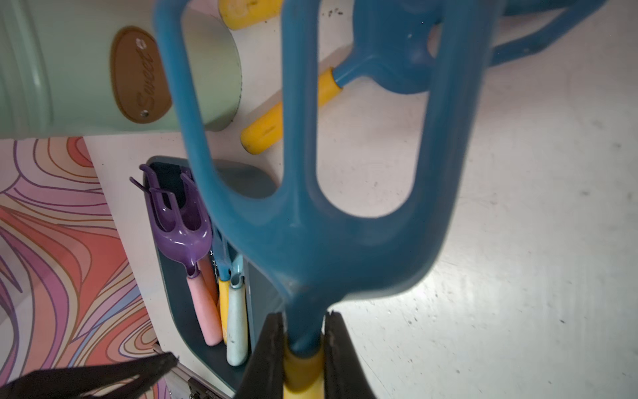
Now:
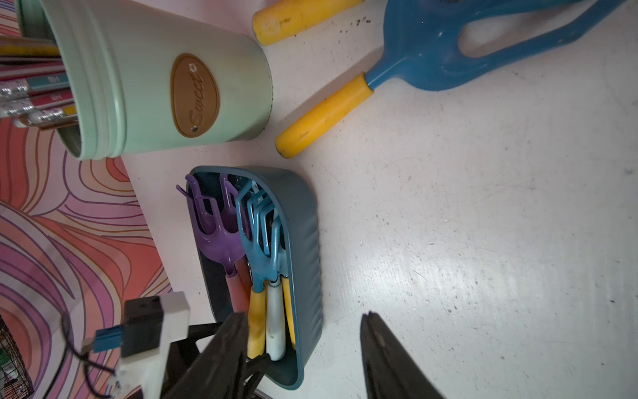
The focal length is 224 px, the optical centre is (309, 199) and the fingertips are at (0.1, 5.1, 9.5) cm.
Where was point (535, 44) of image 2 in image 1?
[502, 51]
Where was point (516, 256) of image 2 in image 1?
[475, 270]
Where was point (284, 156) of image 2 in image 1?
[250, 151]
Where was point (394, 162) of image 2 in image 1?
[361, 166]
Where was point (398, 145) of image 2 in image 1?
[366, 148]
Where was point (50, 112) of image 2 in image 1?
out of view
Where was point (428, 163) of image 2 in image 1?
[394, 169]
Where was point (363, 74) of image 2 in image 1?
[331, 70]
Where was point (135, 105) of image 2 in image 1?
[61, 79]
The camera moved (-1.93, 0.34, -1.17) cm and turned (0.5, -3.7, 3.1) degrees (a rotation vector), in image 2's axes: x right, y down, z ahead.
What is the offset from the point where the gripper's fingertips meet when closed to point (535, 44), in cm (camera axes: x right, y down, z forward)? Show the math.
Match in image 1: (502, 51)
Lens distortion: small
Without the rotation = (502, 51) rotated by (-0.5, 3.7, -3.1) degrees = (518, 34)
Shift in x = 518 − 535 = -17 px
Pixels from centre = 518 − 309 = 209 px
Depth = (focal length × move right − pixels from centre × move ahead) ÷ shift = (224 × (-1.93) − 209 × (-1.17)) ÷ (-17) = (-432.32 − (-244.53)) ÷ (-17) = -187.79 ÷ (-17) = 11.0 cm
Right of the camera ≈ 11.2 cm
Down from the camera ≈ -7.1 cm
From the fingertips = (right, down, depth) − fingertips = (11.2, -7.1, 11.0) − (0.1, 5.1, 9.5) = (11.1, -12.2, 1.5) cm
Would closing now pinch that exact spot? no
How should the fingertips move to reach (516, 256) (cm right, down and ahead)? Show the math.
Match in image 1: (475, 270)
Lens distortion: small
Without the rotation = (475, 270) rotated by (-0.5, 3.7, -3.1) degrees = (503, 266)
Shift in x = 503 − 516 = -13 px
Pixels from centre = 503 − 309 = 194 px
Depth = (focal length × move right − pixels from centre × move ahead) ÷ shift = (224 × (-1.93) − 194 × (-1.17)) ÷ (-13) = (-432.32 − (-226.98)) ÷ (-13) = -205.34 ÷ (-13) = 15.8 cm
Right of the camera ≈ 14.7 cm
Down from the camera ≈ 3.8 cm
From the fingertips = (right, down, depth) − fingertips = (14.7, 3.8, 15.8) − (0.1, 5.1, 9.5) = (14.6, -1.3, 6.3) cm
Would closing now pinch that exact spot? no
